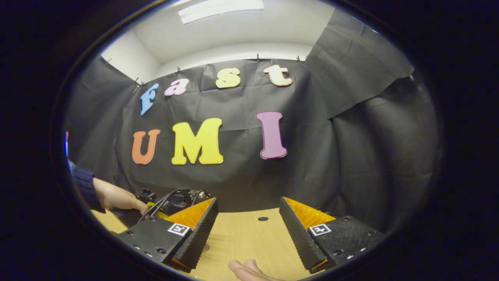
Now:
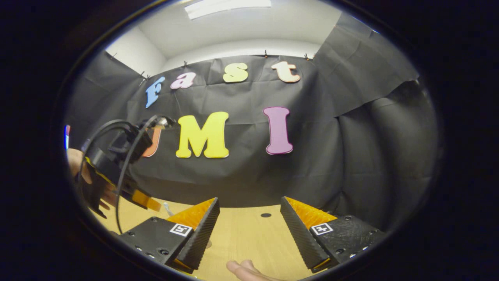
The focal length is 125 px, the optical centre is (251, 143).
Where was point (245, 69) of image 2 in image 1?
[238, 74]
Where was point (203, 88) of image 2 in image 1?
[196, 94]
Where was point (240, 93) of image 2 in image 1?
[233, 98]
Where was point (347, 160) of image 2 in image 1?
[342, 161]
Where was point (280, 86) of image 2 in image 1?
[272, 90]
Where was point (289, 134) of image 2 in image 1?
[283, 138]
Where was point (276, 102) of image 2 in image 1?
[269, 106]
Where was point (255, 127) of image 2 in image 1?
[249, 132]
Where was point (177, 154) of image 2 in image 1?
[173, 161]
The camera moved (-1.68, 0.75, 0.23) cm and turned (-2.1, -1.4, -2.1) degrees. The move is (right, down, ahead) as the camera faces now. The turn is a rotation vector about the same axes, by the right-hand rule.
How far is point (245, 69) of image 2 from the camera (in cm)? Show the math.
Same point in image 1: (238, 74)
Lens distortion: too large to triangulate
Estimated depth ~ 83.9 cm
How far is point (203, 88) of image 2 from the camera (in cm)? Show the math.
Same point in image 1: (196, 94)
Lens distortion: too large to triangulate
Estimated depth ~ 82.4 cm
